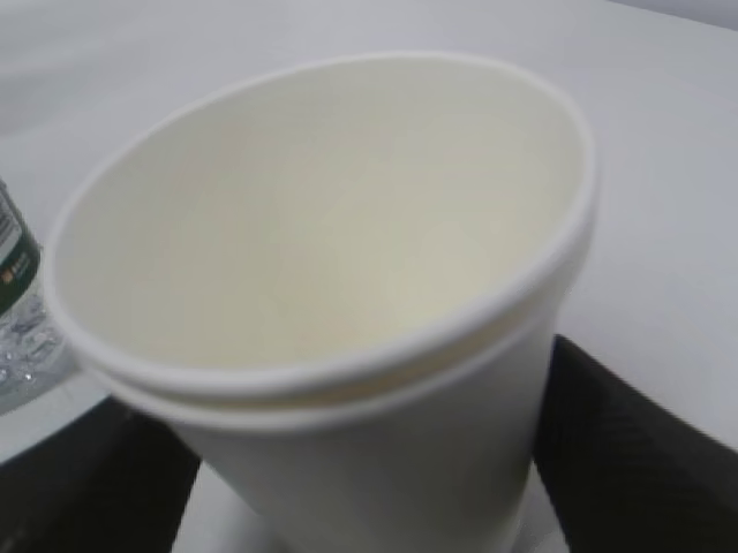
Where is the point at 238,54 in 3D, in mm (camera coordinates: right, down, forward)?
(-86, -130, 366)

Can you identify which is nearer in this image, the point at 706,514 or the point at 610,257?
the point at 706,514

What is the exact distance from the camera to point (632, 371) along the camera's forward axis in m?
0.153

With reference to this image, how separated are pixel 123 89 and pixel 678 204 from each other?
0.969ft

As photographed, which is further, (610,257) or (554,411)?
(610,257)

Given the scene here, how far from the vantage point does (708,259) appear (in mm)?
185

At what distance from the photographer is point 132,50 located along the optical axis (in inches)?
15.22

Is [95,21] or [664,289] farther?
[95,21]

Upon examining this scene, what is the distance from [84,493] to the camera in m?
0.071

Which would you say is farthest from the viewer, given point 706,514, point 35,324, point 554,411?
point 35,324

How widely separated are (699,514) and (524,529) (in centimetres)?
6.6

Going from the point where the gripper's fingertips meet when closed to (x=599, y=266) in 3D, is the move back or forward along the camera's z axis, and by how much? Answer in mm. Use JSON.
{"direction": "forward", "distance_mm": 65}

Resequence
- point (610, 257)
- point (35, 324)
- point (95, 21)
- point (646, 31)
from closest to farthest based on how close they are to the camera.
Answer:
point (35, 324) → point (610, 257) → point (646, 31) → point (95, 21)

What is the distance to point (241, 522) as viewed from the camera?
128 millimetres

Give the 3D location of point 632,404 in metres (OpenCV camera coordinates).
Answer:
(0.041, 0.023, 0.090)

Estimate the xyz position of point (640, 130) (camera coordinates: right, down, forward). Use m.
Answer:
(0.119, -0.056, 0.253)

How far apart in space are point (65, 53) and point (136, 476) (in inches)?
15.34

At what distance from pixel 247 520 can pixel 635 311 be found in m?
0.122

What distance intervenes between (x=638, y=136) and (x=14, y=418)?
0.829 feet

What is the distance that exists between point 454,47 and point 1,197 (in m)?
0.276

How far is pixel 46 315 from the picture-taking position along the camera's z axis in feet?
0.525

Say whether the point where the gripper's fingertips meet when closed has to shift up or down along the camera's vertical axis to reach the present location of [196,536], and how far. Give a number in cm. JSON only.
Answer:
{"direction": "down", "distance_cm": 3.7}

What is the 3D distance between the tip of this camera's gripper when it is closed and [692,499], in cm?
6.7

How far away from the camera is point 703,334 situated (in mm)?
161

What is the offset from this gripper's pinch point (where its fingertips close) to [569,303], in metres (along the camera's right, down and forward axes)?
(0.062, -0.011, 0.054)

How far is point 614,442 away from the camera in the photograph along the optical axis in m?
0.085

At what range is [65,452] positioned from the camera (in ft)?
0.254
